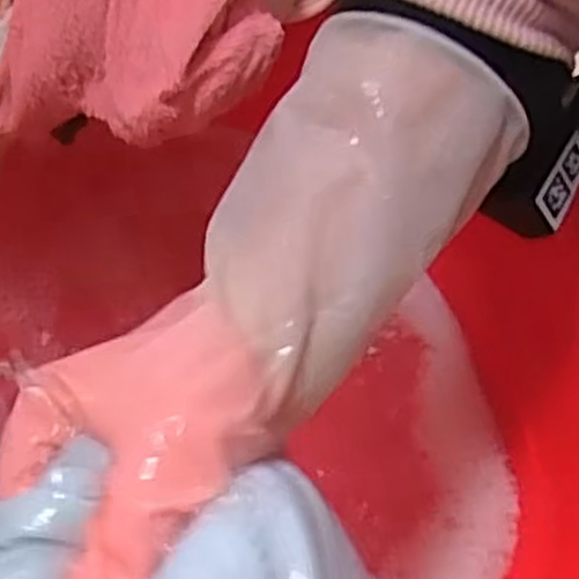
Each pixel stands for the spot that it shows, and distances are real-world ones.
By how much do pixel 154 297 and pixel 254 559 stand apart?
0.332 m

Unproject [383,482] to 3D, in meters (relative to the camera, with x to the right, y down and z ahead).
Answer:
(0.054, 0.114, 0.540)

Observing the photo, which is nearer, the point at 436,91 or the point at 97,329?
the point at 436,91

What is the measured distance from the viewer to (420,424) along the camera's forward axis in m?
0.540

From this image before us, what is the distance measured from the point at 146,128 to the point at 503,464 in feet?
0.956

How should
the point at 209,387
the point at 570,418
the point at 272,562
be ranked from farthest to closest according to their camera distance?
1. the point at 570,418
2. the point at 209,387
3. the point at 272,562

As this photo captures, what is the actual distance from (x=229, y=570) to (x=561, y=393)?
1.058ft

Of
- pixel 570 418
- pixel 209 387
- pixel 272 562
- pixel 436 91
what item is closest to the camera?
pixel 272 562

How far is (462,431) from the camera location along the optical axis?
0.534 m

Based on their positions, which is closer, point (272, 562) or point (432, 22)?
point (272, 562)

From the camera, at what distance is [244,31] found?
380 millimetres

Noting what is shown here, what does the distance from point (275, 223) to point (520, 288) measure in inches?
10.27

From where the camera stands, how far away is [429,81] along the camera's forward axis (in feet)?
0.991

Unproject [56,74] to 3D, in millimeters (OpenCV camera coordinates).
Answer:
(-106, -98, 371)

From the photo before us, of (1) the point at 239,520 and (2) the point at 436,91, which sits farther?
(2) the point at 436,91

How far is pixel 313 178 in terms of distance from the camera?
0.302 metres

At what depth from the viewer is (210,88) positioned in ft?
1.251

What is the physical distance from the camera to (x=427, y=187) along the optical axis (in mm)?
305

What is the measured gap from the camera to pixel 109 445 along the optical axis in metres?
0.255

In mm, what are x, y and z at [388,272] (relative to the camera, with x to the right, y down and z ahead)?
(34, -7, 301)

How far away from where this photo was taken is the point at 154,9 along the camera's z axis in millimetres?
364

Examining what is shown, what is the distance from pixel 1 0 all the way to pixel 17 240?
192 mm

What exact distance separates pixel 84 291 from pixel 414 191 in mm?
302
